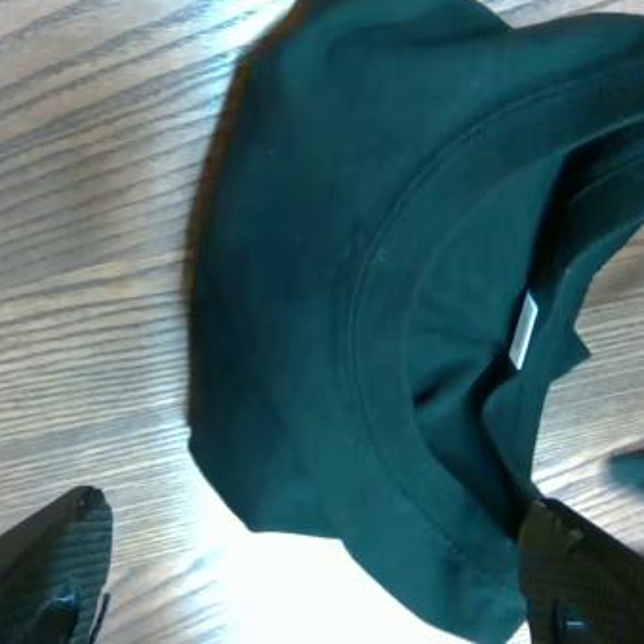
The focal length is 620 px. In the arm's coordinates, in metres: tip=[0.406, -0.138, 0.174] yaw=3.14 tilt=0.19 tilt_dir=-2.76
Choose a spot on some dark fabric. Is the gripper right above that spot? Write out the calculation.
Dark fabric: at (460, 149)
Going straight down, the gripper lands at: (244, 235)
Error right in the picture ≈ 0.076 m
Error up in the picture ≈ 0.035 m
Picture right, in the arm's axes = (cos(yaw), sin(yaw)) = (cos(3.14), sin(3.14)) = (-1.000, 0.002)
Picture up, in the arm's axes = (-sin(yaw), cos(yaw)) = (-0.002, -1.000)
Move = error right × picture right + error up × picture up = 0.076 × (-1.000, 0.002) + 0.035 × (-0.002, -1.000) = (-0.076, -0.035) m
New position = tip + move = (0.406, -0.138) + (-0.076, -0.035) = (0.330, -0.173) m
Length of the move = √((-0.076)² + (-0.035)²) = 0.084 m
Lined up (within 0.02 m)? 0.084 ≥ 0.02, so no
